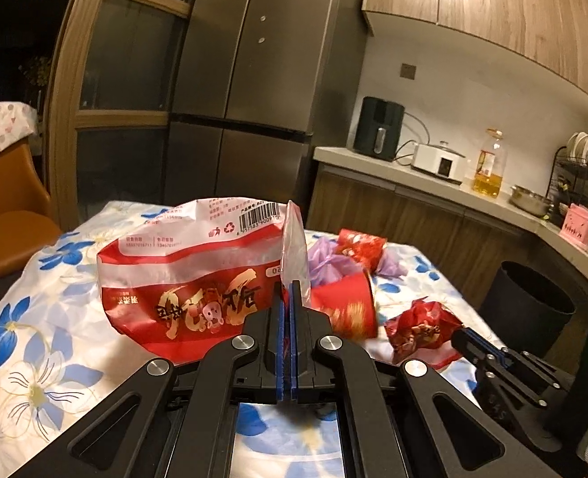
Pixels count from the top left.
Tell me the distance from the viewpoint to the spot at pixel x=289, y=15. [mm] Return JSON.
Answer: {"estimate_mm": 754}
For this image, determine the depth of the spot at pixel x=348, y=170. [mm] Return JSON.
Answer: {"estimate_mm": 1009}
How far away from the viewer does the spot at pixel x=373, y=179 sit, in mm? Return JSON.
Answer: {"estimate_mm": 984}
